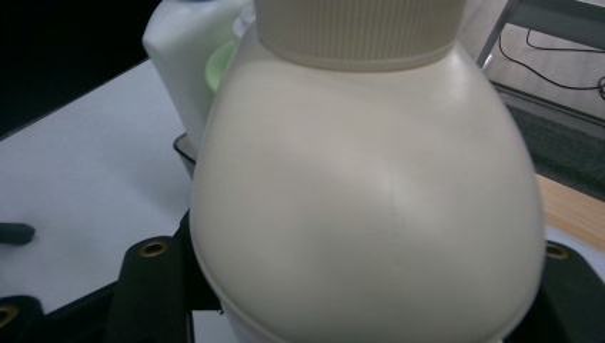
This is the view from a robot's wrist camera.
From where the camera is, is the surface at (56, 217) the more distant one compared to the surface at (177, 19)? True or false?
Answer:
true
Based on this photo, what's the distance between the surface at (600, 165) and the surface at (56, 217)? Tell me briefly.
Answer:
Close to 1641 mm.
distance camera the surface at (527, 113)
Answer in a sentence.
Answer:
I'd estimate 1341 mm.
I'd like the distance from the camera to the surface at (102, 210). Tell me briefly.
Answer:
About 344 mm from the camera.
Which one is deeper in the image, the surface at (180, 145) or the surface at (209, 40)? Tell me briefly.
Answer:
the surface at (180, 145)
